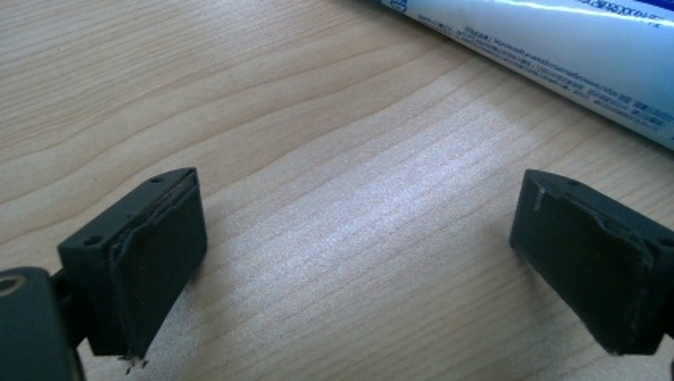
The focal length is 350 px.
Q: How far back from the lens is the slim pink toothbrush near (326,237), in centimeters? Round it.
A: I can't answer that: there isn't a slim pink toothbrush in the photo.
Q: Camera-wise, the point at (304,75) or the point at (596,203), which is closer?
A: the point at (596,203)
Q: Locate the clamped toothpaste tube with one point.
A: I'd need a view that shows the clamped toothpaste tube, and this one doesn't.
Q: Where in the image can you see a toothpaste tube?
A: (557,54)
